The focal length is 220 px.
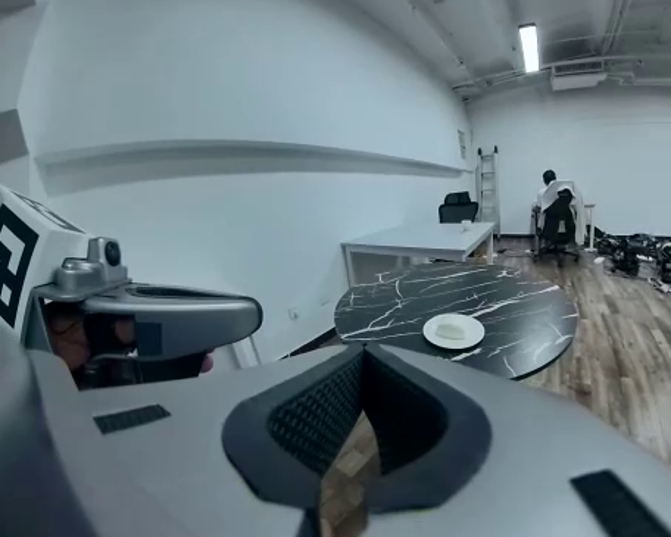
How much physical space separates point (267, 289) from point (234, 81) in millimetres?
1284

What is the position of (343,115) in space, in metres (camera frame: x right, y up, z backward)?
(0.036, 1.199, -1.505)

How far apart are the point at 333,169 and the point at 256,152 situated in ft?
2.05

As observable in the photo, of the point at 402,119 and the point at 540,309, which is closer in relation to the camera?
the point at 540,309

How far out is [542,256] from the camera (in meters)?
2.40

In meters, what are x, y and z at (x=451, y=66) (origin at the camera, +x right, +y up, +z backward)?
(1.666, 2.989, -2.222)

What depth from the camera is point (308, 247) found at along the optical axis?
1.61m

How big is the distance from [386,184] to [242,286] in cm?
160.4

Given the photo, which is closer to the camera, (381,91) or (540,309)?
(540,309)

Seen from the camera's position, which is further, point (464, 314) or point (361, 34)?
point (361, 34)

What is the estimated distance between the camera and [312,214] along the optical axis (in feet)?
5.23

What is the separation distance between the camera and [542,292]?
560 millimetres

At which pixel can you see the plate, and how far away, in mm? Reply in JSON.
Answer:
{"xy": [455, 328], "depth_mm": 487}

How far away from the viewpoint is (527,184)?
2.96 meters

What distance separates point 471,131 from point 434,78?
63.22 inches

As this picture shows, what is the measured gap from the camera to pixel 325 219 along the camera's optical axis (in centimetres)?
168.0

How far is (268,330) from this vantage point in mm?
1503

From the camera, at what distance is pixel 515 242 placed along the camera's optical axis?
325.1cm
